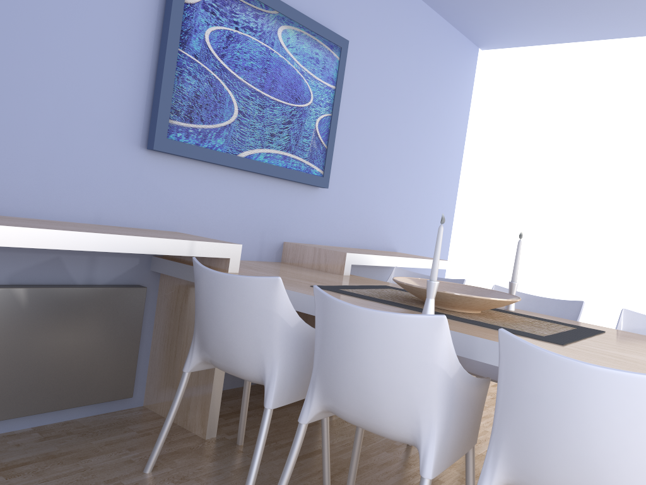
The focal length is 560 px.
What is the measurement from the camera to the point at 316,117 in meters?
3.25

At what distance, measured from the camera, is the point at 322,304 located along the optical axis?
1.62 metres

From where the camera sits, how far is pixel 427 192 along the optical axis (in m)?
4.54

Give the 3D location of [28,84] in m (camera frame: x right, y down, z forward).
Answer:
(-1.09, -0.59, 2.08)

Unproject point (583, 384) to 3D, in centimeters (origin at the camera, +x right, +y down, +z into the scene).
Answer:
(54, 29, 115)

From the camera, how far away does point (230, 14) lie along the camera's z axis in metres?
2.67

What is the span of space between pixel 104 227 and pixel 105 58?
0.69 metres

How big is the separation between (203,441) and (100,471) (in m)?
0.47

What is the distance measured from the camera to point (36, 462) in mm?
1978

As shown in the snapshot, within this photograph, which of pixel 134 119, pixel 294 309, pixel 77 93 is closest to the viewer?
pixel 294 309

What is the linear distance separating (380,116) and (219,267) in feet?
6.48

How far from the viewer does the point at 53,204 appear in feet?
7.24

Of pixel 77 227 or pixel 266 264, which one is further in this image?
pixel 266 264

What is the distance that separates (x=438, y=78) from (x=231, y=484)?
348 centimetres

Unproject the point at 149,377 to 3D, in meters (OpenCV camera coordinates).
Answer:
(-0.82, 0.64, 2.65)

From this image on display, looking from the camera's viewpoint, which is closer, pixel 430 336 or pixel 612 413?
pixel 612 413

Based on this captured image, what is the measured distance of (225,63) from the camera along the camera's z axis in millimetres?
2688

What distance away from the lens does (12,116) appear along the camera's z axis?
80.6 inches

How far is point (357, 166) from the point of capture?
12.3 feet

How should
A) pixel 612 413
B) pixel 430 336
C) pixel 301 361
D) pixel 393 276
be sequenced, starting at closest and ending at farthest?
pixel 612 413 → pixel 430 336 → pixel 301 361 → pixel 393 276

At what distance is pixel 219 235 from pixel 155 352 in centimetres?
66

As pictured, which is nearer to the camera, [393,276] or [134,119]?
[134,119]

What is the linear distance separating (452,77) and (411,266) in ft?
6.26
